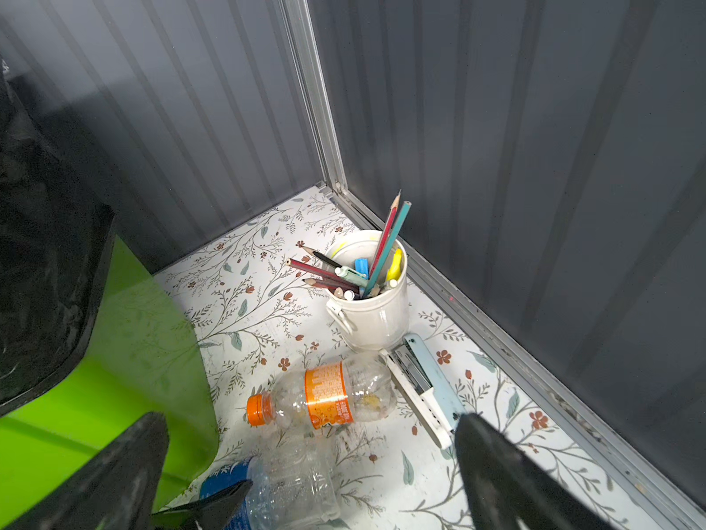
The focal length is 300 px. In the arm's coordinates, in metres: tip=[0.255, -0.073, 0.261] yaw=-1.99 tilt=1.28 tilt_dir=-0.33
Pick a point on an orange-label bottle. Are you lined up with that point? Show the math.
Orange-label bottle: pixel (323, 400)
Spot straight below the gripper: (384, 528)
Offset right in the picture ≈ -0.039 m
Offset up in the picture ≈ 0.088 m
Picture right, in the arm's axes = (cos(yaw), sin(yaw)) = (cos(-1.99), sin(-1.99)) = (-0.407, -0.913)
Picture up, in the arm's axes = (-sin(yaw), cos(yaw)) = (0.913, -0.407)
Move = offset right * picture right + offset up * picture up = -0.039 * (-0.407, -0.913) + 0.088 * (0.913, -0.407) = (0.096, 0.000) m
Target = tip + move = (0.255, -0.073) + (0.096, 0.000) = (0.351, -0.073) m
Distance to move = sqrt(0.096^2 + 0.000^2) = 0.096 m
Lined up (within 0.02 m)? 0.096 >= 0.02, so no
